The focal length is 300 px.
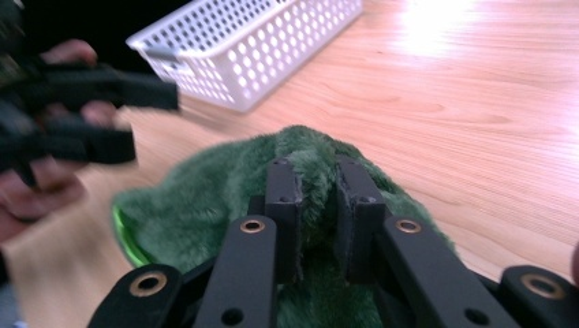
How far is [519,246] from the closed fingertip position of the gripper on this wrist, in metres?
0.143

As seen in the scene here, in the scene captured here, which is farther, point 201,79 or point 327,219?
point 201,79

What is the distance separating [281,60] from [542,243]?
30.2 centimetres

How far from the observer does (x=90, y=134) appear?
0.490ft

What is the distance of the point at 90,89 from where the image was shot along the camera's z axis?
8.05 inches

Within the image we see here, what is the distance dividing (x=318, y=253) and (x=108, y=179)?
0.330m

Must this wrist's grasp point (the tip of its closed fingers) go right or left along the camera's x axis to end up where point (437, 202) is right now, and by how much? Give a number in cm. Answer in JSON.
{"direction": "right", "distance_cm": 9.4}

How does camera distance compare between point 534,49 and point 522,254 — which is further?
point 534,49

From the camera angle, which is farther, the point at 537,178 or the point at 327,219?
the point at 537,178

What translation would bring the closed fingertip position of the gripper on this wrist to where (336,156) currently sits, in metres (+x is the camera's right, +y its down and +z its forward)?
(0.011, -0.009, 0.009)

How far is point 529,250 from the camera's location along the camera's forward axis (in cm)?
16.7

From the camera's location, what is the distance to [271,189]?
0.083 m

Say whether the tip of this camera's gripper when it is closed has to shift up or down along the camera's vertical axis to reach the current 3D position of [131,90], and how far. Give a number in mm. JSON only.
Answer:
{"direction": "up", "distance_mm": 59}

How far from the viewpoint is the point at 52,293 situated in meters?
0.248

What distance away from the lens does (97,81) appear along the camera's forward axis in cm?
20.5

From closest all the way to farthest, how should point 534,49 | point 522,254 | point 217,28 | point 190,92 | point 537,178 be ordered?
point 522,254, point 537,178, point 534,49, point 190,92, point 217,28

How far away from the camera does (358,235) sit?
7.8cm

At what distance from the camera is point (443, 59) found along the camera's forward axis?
1.038 ft

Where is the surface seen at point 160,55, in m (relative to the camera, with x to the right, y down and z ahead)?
(-0.155, -0.131, 0.356)

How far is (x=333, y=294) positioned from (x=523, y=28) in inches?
14.66

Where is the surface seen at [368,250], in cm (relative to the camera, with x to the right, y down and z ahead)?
(2.1, 2.3, 8.0)

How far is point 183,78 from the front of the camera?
381mm

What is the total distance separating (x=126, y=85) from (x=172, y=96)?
0.032 meters

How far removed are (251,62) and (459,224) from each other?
255 millimetres

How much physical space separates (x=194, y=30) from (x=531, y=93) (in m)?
0.432

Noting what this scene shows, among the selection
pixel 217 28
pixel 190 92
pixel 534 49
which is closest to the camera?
pixel 534 49

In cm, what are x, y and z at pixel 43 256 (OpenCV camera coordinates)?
(-23.7, 8.9, 28.4)
